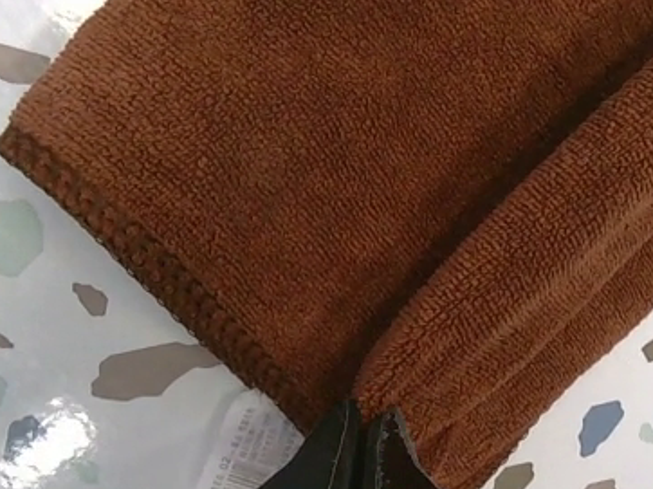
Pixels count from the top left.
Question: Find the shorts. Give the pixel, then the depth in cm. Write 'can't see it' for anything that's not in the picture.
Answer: can't see it

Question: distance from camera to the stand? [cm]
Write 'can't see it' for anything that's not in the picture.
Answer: can't see it

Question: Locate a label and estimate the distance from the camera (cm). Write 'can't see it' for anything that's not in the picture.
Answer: (239, 468), 17.0 cm

